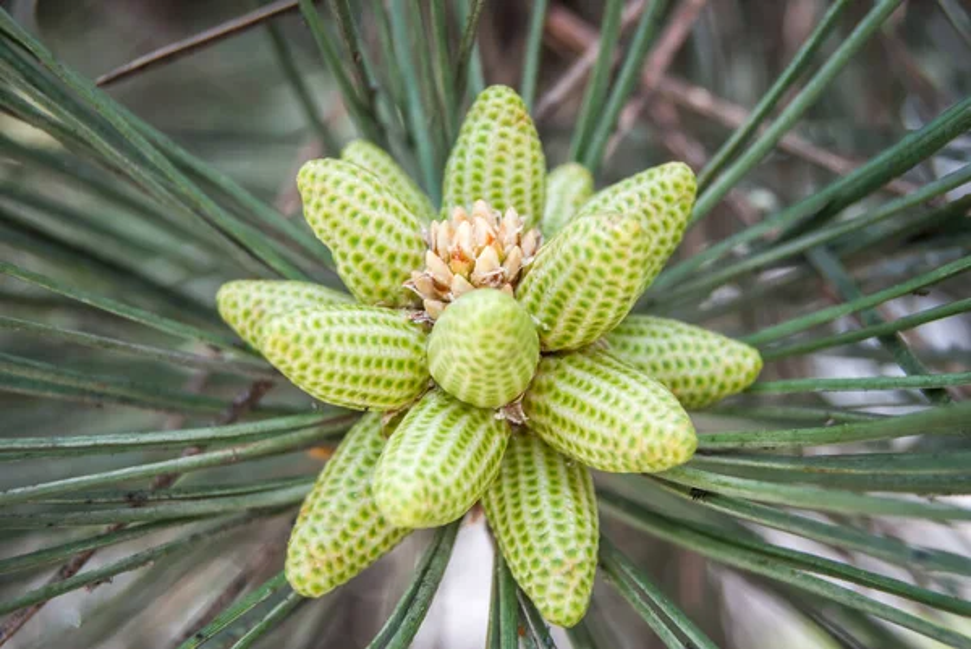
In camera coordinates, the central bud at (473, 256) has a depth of 14.2 centimeters.
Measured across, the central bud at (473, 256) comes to 1.4 centimeters.
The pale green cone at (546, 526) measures 1.0 centimeters across.
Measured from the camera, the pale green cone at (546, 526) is 13.2 centimeters away.
